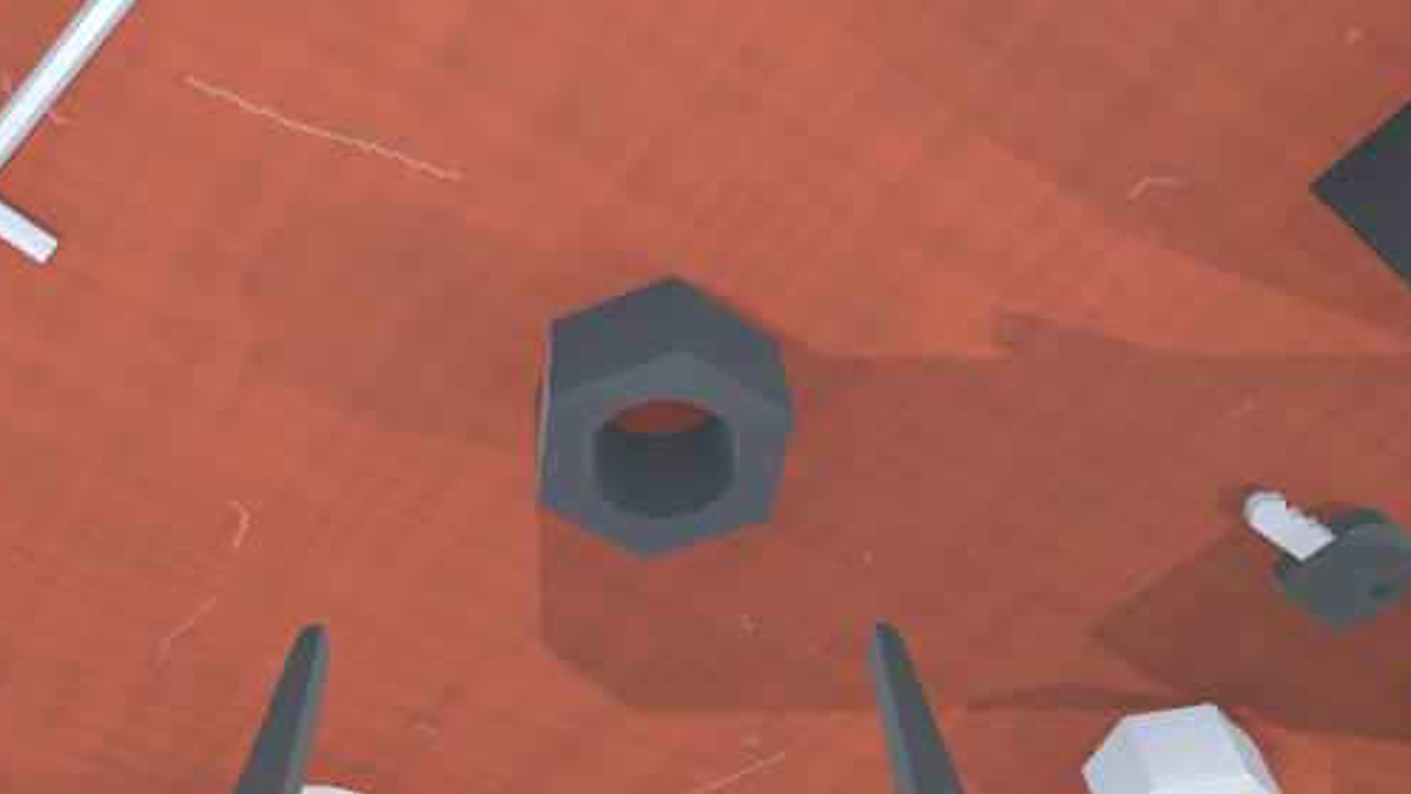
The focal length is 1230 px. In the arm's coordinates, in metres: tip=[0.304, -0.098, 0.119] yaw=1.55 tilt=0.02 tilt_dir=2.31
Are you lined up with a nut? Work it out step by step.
Nut: pixel (675, 468)
Spot straight below the gripper: (592, 251)
Error right in the image ≈ 0.014 m
Error up in the image ≈ -0.039 m
Image right, in the arm's axes = (cos(yaw), sin(yaw)) = (cos(1.55), sin(1.55)) = (0.021, 1.000)
Image up, in the arm's axes = (-sin(yaw), cos(yaw)) = (-1.000, 0.021)
Move = error right · image right + error up · image up = 0.014 · (0.021, 1.000) + (-0.039) · (-1.000, 0.021) = (0.039, 0.013) m
Goal = tip + move = (0.304, -0.098) + (0.039, 0.013) = (0.343, -0.085) m
Length of the move = √(0.039² + 0.013²) = 0.041 m
Lined up (within 0.02 m)? 0.041 ≥ 0.02, so no
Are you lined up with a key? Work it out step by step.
Key: pixel (1341, 559)
Spot straight below the gripper: (592, 251)
Error right in the image ≈ 0.142 m
Error up in the image ≈ -0.068 m
Image right, in the arm's axes = (cos(yaw), sin(yaw)) = (cos(1.55), sin(1.55)) = (0.021, 1.000)
Image up, in the arm's axes = (-sin(yaw), cos(yaw)) = (-1.000, 0.021)
Move = error right · image right + error up · image up = 0.142 · (0.021, 1.000) + (-0.068) · (-1.000, 0.021) = (0.071, 0.141) m
Goal = tip + move = (0.304, -0.098) + (0.071, 0.141) = (0.375, 0.043) m
Length of the move = √(0.071² + 0.141²) = 0.158 m
Lined up (within 0.02 m)? 0.158 ≥ 0.02, so no
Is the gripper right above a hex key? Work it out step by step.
Hex key: pixel (27, 115)
Spot straight below the gripper: (592, 251)
Error right in the image ≈ -0.083 m
Error up in the image ≈ 0.026 m
Image right, in the arm's axes = (cos(yaw), sin(yaw)) = (cos(1.55), sin(1.55)) = (0.021, 1.000)
Image up, in the arm's axes = (-sin(yaw), cos(yaw)) = (-1.000, 0.021)
Move = error right · image right + error up · image up = -0.083 · (0.021, 1.000) + 0.026 · (-1.000, 0.021) = (-0.028, -0.082) m
Goal = tip + move = (0.304, -0.098) + (-0.028, -0.082) = (0.276, -0.180) m
Length of the move = √((-0.028)² + (-0.082)²) = 0.087 m
Lined up (within 0.02 m)? 0.087 ≥ 0.02, so no
